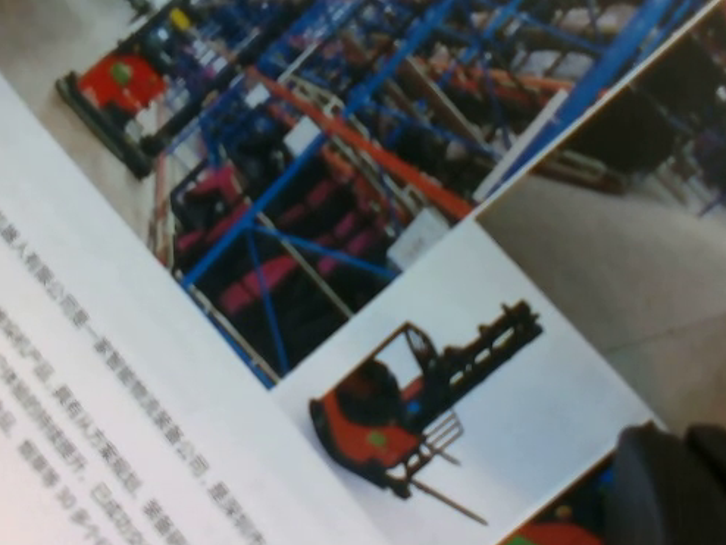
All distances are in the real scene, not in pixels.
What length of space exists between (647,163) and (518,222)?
2.0 centimetres

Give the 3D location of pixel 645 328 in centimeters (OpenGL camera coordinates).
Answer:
(4.0, -0.8, -13.0)

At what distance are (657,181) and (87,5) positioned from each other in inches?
3.78

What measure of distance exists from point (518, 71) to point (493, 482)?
6.2cm

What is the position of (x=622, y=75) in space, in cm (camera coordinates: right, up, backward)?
(3.8, 2.9, -13.3)

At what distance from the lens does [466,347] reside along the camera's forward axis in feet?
0.44

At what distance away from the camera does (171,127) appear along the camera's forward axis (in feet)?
0.48

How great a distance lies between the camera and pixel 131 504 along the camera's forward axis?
0.469ft

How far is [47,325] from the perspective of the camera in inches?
5.79

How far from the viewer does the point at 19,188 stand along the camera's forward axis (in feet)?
0.49

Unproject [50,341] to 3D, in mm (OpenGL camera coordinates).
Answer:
(-52, -12, -147)

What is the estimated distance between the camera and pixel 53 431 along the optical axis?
0.15 metres

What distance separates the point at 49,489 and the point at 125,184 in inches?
2.04

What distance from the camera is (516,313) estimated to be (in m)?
0.13

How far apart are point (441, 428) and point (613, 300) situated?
0.103ft

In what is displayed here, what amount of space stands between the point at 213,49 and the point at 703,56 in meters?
0.07

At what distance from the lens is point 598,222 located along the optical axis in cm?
13.2

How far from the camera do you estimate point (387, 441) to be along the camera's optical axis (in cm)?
13.6
